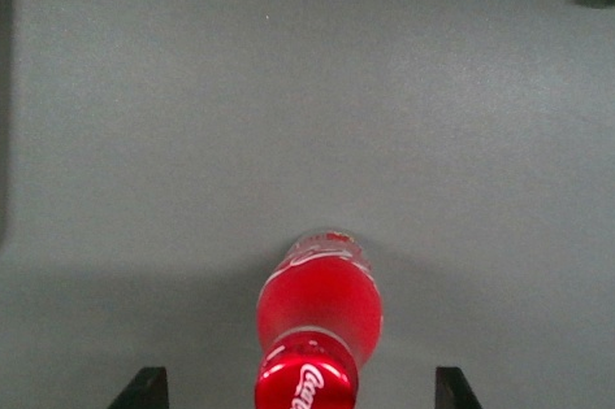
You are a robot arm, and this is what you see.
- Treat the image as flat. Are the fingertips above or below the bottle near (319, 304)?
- The fingertips appear below the bottle near (319, 304) in the image.
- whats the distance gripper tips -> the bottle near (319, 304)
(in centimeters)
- About 2.6 cm from the bottle near (319, 304).
